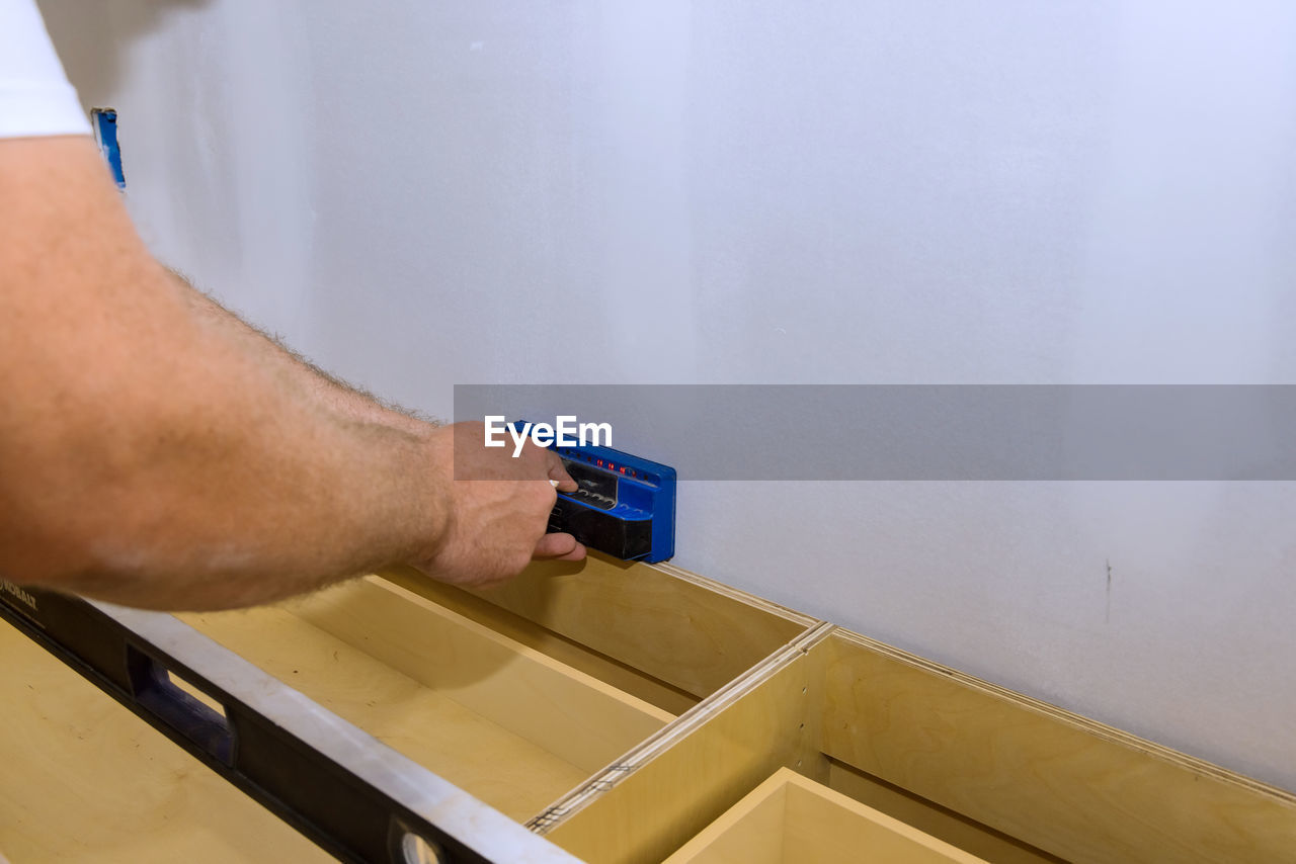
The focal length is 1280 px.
For the log: distance between pixel x=705, y=393 and the blue stud finder at pixel x=617, y=503? Use a full sentence. The segment joining pixel x=705, y=393 and the blue stud finder at pixel x=617, y=503 has a length of 10.7 centimeters.
How far off is the blue stud finder from whoever took this picture? Use a full sentence. The distance between the lens and the blue stud finder is 91.1 centimeters.
which is nearer, pixel x=276, y=479 or pixel x=1159, y=409
Use a full sentence. For pixel x=276, y=479 versus pixel x=1159, y=409, closer to the camera is pixel x=276, y=479.
From the camera, how far is pixel x=1158, y=661? Use a full sentence. From the viewpoint of this photo, pixel x=1158, y=661 is 73.3 centimeters away.
How far does pixel x=705, y=393 lie from the point of view of this shot? Use a full sentence. In this image, the depth of pixel x=705, y=393 is roughly 86.8 centimeters.
